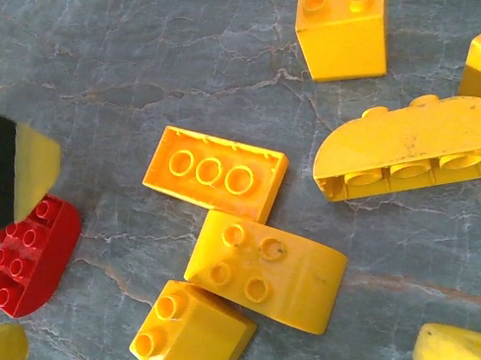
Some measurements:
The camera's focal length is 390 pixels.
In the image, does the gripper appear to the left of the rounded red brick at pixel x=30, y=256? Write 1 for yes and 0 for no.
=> 0
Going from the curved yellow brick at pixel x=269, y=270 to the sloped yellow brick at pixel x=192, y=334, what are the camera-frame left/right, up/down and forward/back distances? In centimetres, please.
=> 2.8 centimeters left; 2.3 centimeters down; 0.1 centimeters back
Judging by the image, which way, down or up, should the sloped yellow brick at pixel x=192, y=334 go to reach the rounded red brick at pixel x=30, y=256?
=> up
